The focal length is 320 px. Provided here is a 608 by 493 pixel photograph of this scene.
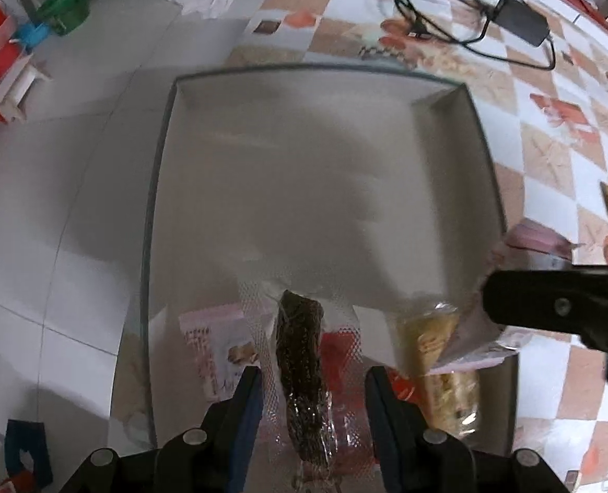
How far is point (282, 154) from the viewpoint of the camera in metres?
0.22

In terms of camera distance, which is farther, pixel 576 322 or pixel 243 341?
pixel 243 341

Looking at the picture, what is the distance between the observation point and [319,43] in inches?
9.95

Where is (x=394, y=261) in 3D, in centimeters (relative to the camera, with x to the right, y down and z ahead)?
(5.7, 0.8, 19.7)

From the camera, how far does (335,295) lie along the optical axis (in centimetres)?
19.1

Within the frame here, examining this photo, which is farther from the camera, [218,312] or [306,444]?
[218,312]

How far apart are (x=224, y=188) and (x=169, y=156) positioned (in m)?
0.05

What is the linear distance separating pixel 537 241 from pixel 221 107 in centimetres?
22.6

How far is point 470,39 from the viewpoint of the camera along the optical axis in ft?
0.86

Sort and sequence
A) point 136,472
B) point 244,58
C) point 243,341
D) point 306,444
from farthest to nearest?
1. point 244,58
2. point 243,341
3. point 306,444
4. point 136,472

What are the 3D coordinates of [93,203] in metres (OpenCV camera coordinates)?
(-0.608, -0.147, 0.785)

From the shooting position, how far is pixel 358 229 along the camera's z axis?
203 millimetres

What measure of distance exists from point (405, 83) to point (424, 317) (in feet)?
0.58

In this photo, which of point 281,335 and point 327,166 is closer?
point 281,335

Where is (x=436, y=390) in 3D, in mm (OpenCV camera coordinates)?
(82, 86, 170)

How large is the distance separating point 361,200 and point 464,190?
0.08 metres

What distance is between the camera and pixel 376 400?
0.09m

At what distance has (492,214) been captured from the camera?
0.641ft

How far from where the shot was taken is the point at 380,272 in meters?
0.20

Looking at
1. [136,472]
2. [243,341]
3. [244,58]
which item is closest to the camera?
[136,472]

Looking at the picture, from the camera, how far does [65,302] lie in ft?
2.38

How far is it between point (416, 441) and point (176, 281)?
6.79 inches

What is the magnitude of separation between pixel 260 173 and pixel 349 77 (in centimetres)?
9.9
